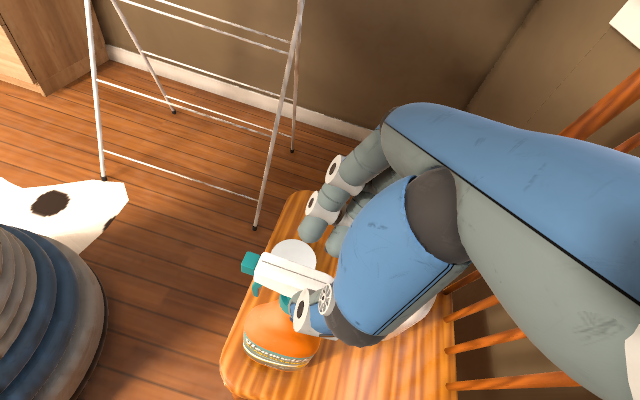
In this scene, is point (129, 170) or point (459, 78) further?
point (459, 78)

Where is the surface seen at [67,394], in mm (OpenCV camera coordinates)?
(-566, 436, 677)

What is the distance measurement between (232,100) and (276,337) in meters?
1.50

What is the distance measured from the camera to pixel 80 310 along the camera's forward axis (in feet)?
2.43

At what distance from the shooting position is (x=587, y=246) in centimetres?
6.5

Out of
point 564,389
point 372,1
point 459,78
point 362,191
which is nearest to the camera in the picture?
point 362,191

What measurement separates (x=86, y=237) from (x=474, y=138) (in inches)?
47.99

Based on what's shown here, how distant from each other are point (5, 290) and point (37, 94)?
1.23 meters

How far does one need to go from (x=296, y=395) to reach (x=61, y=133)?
142.1 cm

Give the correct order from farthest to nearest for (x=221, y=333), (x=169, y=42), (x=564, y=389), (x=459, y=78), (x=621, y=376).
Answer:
(x=169, y=42), (x=459, y=78), (x=221, y=333), (x=564, y=389), (x=621, y=376)

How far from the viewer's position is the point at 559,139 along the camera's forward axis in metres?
0.09

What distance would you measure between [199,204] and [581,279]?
1218 mm

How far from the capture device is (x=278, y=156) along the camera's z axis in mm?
1423

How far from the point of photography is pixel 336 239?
283mm

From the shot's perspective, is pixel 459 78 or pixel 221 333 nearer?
pixel 221 333

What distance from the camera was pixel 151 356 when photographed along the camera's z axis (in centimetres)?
82.7

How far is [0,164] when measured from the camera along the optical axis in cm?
109.9

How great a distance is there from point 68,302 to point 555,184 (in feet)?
3.01

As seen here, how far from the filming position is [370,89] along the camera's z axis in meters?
1.41

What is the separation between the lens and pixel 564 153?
83 millimetres

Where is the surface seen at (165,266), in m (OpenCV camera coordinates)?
(-0.506, 0.218, 0.989)

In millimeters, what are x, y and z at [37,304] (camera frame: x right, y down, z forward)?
(-588, 218, 629)

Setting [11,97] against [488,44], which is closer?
[488,44]
